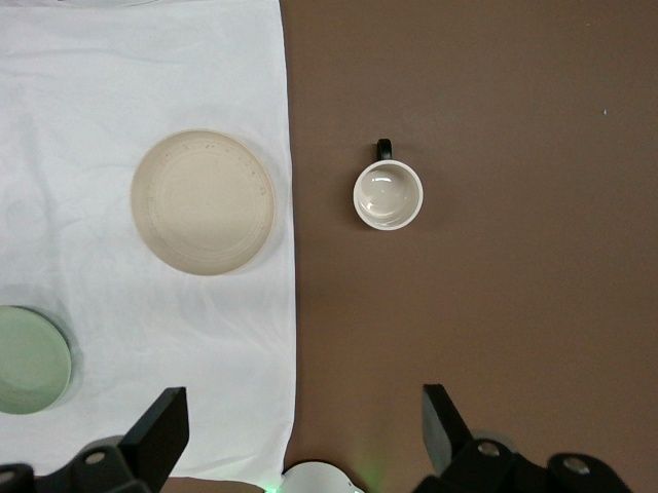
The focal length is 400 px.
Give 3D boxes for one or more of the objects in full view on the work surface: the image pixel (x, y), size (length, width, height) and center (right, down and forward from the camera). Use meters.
1. white mug: [388, 194]; [0.111, 0.102, 0.051]; [0.082, -0.082, 0.595] m

